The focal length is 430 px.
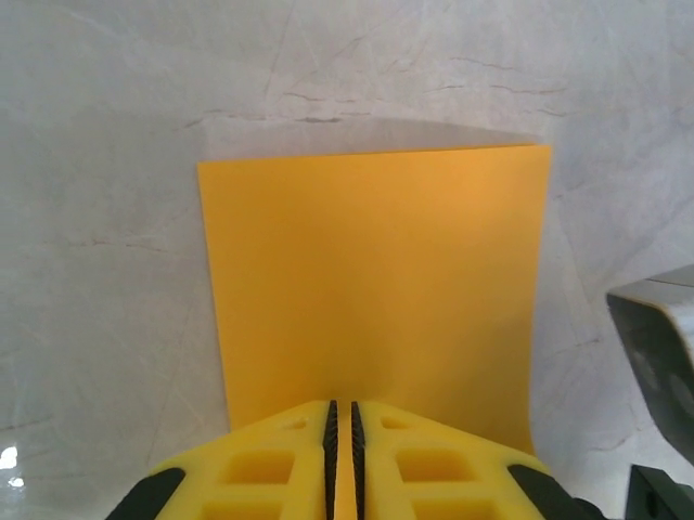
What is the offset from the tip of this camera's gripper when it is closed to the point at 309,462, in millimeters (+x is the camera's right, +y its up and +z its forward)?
(-6, 5, -28)

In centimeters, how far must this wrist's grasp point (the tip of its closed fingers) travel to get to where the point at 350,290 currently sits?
3.0

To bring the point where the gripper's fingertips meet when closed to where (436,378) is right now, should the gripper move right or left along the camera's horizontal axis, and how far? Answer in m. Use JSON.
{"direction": "right", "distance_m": 0.026}

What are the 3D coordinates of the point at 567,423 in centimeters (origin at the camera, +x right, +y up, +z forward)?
(8.1, -5.8, 15.1)

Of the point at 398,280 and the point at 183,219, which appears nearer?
the point at 183,219

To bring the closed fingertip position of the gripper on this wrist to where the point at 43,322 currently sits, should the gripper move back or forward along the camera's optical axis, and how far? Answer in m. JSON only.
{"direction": "back", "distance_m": 0.017}

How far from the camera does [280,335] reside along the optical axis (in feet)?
0.315

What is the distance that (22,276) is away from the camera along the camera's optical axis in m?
0.073

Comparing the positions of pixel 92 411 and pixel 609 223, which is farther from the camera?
pixel 609 223

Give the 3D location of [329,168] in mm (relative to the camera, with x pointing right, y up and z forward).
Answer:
(-3, 20, 94)

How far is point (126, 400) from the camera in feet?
0.276

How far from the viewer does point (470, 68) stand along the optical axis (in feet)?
0.348

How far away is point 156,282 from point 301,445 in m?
0.042

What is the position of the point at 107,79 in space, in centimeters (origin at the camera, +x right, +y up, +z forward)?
(-4.1, 3.2, 7.3)

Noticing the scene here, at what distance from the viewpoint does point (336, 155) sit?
3.71 inches

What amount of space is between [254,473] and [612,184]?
13.8cm

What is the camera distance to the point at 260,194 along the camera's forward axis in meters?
0.088

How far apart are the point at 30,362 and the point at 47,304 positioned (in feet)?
0.036

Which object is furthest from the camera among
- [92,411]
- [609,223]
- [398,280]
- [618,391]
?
[618,391]

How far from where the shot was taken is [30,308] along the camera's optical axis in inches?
2.93

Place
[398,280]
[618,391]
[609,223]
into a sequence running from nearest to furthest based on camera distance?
[398,280]
[609,223]
[618,391]

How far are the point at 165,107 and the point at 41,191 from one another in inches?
1.01

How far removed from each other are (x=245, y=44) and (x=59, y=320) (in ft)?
0.204

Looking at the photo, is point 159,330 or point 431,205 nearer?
point 159,330

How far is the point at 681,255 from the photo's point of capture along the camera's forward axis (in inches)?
6.49

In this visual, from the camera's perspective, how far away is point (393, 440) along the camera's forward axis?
0.070 m
